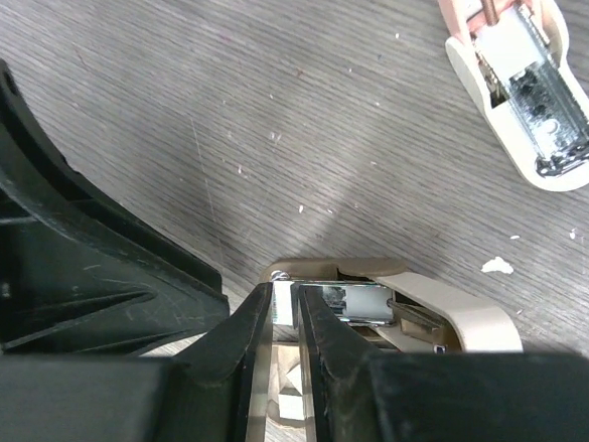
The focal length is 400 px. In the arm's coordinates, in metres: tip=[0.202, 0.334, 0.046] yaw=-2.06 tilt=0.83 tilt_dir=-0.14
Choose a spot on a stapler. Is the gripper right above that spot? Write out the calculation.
Stapler: pixel (507, 45)
Where the gripper would land: (306, 281)
Offset right in the picture ≈ 0.072 m
Offset up in the picture ≈ 0.084 m
Picture right, in the arm's axes = (cos(yaw), sin(yaw)) = (cos(-2.06), sin(-2.06)) = (-0.470, -0.883)
Picture up, in the arm's axes = (-sin(yaw), cos(yaw)) = (0.883, -0.470)
Move = offset right × picture right + offset up × picture up = 0.072 × (-0.470, -0.883) + 0.084 × (0.883, -0.470) = (0.040, -0.103) m
Goal = tip + move = (0.202, 0.334) + (0.040, -0.103) = (0.242, 0.231) m
Length of the move = √(0.040² + (-0.103)²) = 0.110 m
Lined up (within 0.02 m)? 0.110 ≥ 0.02, so no
